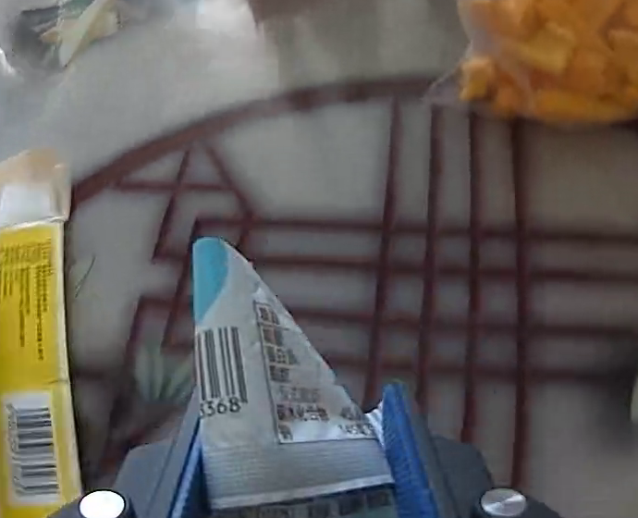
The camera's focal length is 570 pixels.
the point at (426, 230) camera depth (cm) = 17.8
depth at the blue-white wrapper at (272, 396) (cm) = 9.9
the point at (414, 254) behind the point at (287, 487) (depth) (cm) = 8.6
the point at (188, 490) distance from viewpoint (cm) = 8.0
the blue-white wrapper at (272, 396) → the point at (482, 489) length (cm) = 4.0
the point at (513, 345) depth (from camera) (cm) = 15.6
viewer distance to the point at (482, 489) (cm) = 8.1
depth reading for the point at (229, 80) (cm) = 22.7
